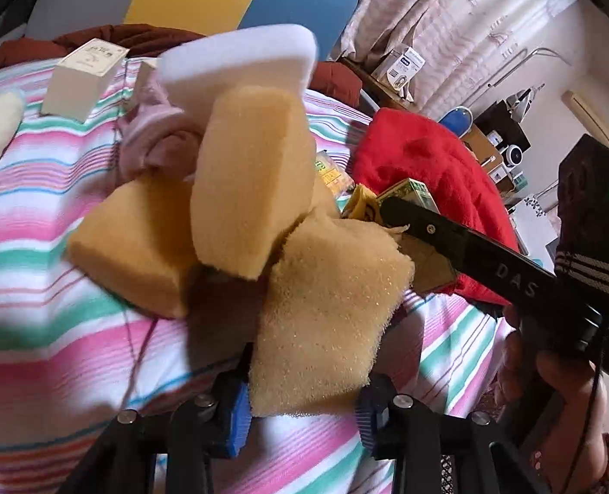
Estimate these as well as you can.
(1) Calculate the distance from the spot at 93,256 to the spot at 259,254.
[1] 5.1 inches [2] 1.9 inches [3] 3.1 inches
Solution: 3
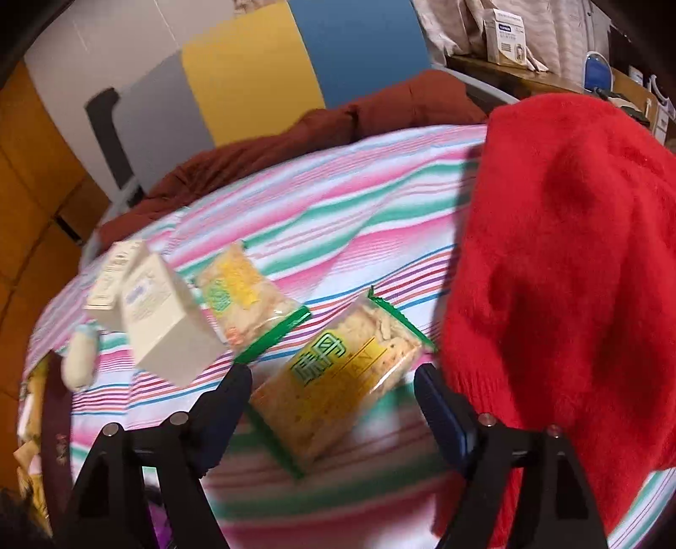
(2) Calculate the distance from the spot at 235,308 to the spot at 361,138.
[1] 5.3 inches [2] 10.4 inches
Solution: 2
